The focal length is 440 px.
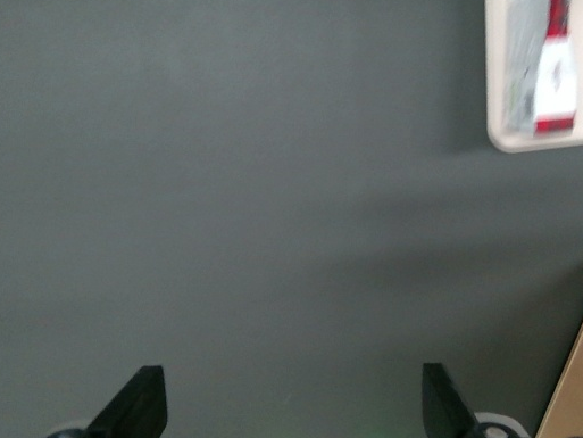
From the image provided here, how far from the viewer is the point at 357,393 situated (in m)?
0.694

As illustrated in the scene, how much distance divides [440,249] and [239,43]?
39.0 cm

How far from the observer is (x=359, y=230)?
2.036 ft

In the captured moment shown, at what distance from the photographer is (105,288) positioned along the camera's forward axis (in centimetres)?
66.3

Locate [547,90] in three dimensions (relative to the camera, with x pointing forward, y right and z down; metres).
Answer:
(0.516, 0.312, -0.157)

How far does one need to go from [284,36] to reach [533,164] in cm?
37.4

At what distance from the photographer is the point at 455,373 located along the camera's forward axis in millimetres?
676

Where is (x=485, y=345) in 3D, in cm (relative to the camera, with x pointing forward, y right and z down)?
(66.0, 30.2, 19.6)

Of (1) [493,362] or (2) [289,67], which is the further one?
(1) [493,362]

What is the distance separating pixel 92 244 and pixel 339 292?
0.360 metres

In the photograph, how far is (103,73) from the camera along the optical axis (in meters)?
0.579

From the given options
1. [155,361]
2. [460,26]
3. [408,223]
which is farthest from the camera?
[155,361]

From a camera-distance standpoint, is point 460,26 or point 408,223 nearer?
point 460,26

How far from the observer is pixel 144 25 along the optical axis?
56.2cm

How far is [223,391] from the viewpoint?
2.311 ft

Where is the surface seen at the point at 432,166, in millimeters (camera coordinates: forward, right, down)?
(591, 193, -71)

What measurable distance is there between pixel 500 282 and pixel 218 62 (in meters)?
0.502

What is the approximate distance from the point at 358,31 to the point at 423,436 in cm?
63.1

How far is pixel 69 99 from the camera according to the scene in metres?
0.590

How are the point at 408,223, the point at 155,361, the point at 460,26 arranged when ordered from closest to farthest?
the point at 460,26 → the point at 408,223 → the point at 155,361

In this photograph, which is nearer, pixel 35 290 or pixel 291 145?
pixel 291 145

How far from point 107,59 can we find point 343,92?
0.991 feet

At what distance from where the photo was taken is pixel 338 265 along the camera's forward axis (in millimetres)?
637
